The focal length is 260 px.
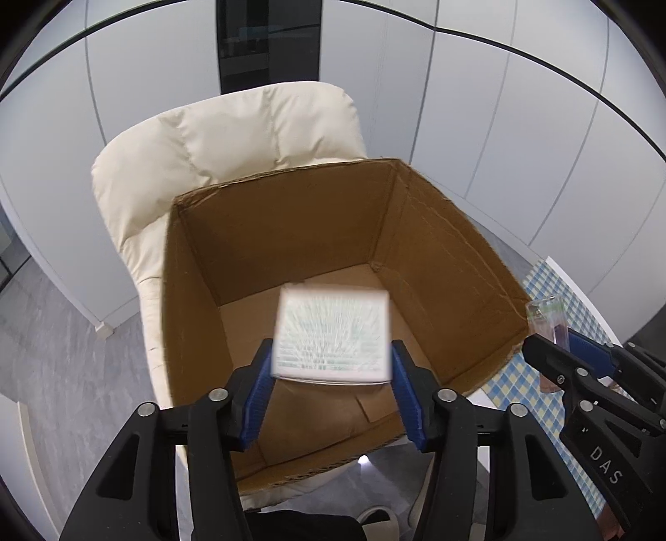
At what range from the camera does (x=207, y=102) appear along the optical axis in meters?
0.317

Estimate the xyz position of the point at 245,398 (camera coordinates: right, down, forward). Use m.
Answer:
(-0.028, 0.038, 0.073)

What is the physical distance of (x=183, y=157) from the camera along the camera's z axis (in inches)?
12.83

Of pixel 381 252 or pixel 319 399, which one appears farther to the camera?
pixel 381 252

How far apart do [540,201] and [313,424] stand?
52.85 inches

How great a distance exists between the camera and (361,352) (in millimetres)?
89

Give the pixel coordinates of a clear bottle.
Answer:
(545, 312)

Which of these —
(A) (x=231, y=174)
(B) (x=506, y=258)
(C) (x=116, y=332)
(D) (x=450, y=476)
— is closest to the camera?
(D) (x=450, y=476)

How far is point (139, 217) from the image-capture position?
11.33 inches

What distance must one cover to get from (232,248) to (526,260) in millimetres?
1454

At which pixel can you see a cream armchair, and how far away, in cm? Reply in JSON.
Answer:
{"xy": [217, 137], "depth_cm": 34.4}

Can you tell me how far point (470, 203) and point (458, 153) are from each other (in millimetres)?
297

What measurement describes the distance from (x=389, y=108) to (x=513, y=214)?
838 mm

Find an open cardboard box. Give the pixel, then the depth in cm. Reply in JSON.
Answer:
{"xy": [291, 233], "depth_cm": 33.6}

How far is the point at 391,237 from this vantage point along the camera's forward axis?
388 mm

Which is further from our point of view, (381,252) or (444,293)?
(381,252)

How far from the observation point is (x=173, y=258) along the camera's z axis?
0.648 feet

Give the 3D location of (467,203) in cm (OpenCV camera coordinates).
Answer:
(78.4, -44.6, 127.4)

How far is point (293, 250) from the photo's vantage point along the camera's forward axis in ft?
1.192

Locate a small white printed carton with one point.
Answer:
[333,333]

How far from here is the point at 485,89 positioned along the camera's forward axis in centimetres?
79.9
